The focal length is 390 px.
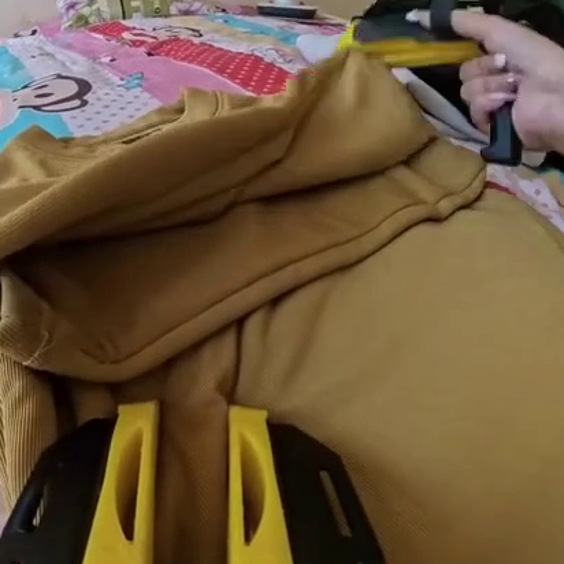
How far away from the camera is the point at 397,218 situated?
0.24 m

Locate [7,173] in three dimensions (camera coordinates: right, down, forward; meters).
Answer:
(-0.192, -0.097, 0.245)

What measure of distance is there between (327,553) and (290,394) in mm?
82

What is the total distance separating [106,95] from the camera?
445 millimetres

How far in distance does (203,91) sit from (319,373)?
13.68 inches

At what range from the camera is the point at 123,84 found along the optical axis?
486 mm

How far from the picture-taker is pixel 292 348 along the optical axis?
163 millimetres

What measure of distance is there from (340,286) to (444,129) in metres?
0.38

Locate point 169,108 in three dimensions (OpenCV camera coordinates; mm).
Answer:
(-103, -182, 380)

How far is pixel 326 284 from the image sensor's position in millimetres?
195

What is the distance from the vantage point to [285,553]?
0.218 ft

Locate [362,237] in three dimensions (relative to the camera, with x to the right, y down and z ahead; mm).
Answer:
(44, -26, 220)

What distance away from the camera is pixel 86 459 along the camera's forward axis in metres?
0.08

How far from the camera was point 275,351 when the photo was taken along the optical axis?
16.1 centimetres

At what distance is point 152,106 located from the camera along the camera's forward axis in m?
0.42

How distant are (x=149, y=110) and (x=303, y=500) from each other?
43.2 centimetres
